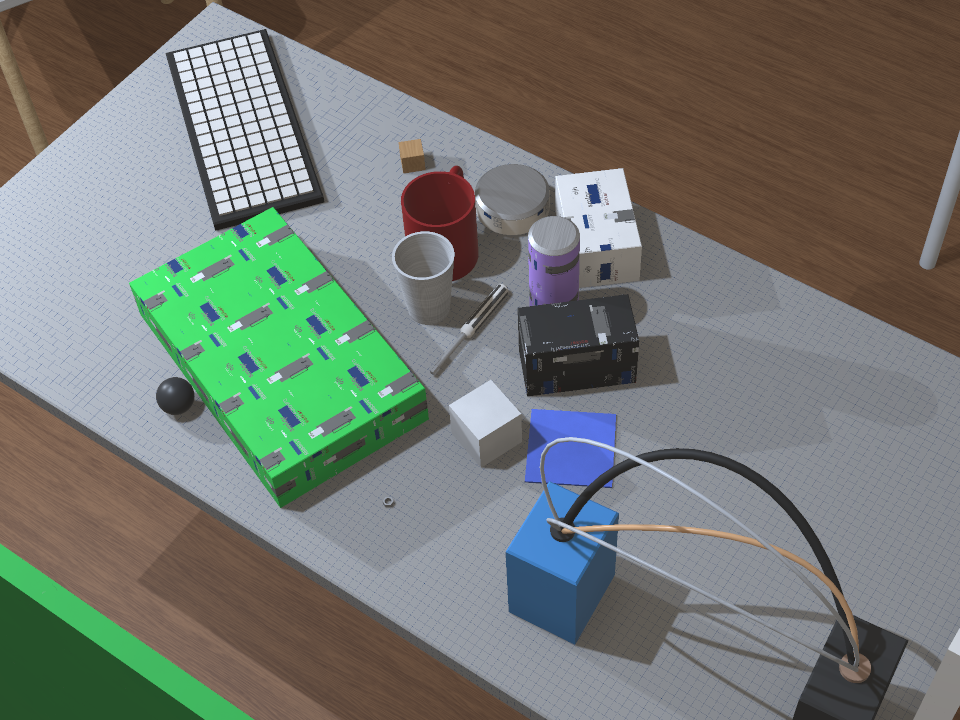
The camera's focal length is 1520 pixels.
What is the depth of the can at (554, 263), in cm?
164.4
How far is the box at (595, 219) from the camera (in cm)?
172.2
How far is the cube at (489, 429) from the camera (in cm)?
158.7
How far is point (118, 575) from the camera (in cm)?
239.3
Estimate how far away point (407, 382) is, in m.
1.54
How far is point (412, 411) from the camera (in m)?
1.55
